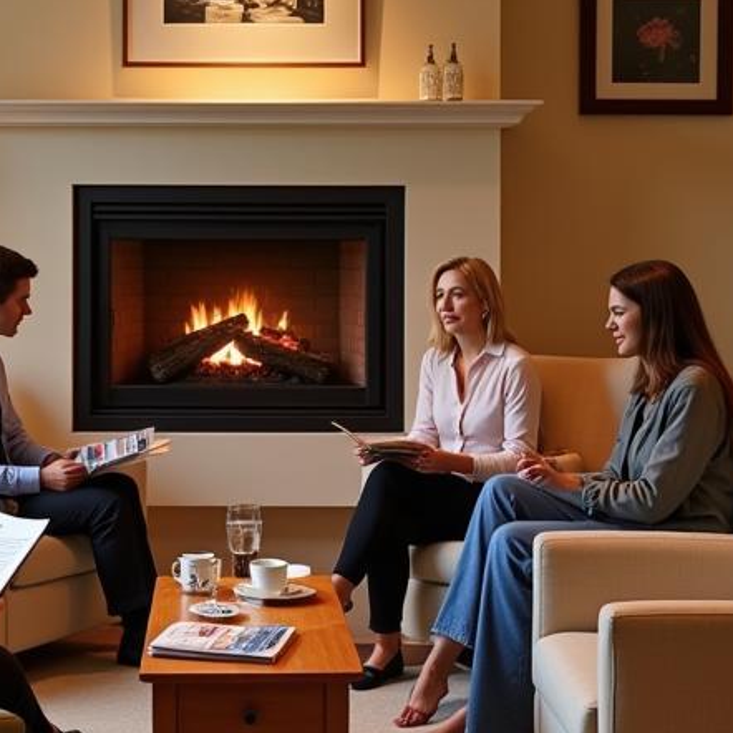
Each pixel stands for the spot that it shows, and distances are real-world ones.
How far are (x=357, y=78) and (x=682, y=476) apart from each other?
76.6 inches

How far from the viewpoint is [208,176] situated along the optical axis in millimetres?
5369

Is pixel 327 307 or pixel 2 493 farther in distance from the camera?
pixel 327 307

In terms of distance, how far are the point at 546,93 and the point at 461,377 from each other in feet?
3.84

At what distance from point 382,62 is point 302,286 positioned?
749 millimetres

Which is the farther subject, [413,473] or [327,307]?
[327,307]

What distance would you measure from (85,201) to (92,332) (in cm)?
40

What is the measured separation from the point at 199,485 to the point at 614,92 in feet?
5.89

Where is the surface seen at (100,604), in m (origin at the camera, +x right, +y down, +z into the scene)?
(-0.75, 0.67, 5.03)

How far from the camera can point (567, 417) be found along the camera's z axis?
515 centimetres

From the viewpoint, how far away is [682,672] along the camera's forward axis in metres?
3.05

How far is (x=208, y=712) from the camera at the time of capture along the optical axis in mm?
3314

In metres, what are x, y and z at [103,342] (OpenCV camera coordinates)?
(-0.80, -0.07, 5.43)

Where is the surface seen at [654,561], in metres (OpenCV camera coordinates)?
(0.59, 0.40, 3.73)

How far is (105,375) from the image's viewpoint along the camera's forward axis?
17.8 feet

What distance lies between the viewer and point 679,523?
4055 mm

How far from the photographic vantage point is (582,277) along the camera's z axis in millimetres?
5762

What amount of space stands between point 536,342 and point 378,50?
1068 millimetres

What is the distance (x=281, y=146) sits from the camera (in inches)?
211

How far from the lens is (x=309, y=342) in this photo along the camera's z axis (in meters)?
5.69
